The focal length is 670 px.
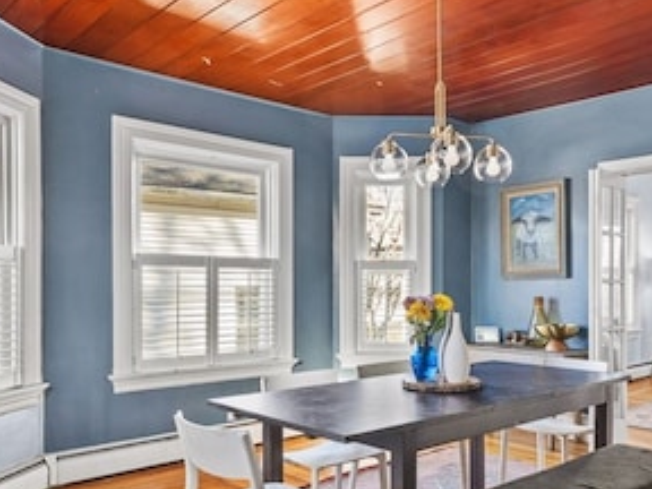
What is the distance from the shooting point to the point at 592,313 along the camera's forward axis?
464 cm

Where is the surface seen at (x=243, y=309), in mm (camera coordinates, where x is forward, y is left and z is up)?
(4831, 559, -469)

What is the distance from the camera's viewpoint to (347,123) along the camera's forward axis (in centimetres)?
534

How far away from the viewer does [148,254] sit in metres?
4.44

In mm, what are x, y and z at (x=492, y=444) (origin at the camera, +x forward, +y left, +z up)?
(4677, -1222, -1460)

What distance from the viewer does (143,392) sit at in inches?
172

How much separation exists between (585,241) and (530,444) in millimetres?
1576

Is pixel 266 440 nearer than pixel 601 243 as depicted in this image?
Yes

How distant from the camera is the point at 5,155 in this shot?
389cm

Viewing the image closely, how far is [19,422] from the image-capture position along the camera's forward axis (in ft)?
12.5

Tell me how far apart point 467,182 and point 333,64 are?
1872 millimetres

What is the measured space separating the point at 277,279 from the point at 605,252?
240cm

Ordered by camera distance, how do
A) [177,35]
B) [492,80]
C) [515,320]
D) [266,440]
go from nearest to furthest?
[266,440] < [177,35] < [492,80] < [515,320]

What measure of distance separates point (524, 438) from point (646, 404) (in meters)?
1.86

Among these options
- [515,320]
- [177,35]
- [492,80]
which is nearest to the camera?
[177,35]

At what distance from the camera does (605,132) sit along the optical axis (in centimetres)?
472

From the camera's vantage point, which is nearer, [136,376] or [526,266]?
[136,376]

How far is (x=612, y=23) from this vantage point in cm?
339

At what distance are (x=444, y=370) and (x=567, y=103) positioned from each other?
303 cm

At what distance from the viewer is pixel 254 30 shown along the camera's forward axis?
3.66 meters

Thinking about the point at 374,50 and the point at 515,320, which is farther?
the point at 515,320

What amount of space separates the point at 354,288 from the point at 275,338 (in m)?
0.73

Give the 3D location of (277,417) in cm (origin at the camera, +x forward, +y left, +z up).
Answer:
(231, 16, -60)
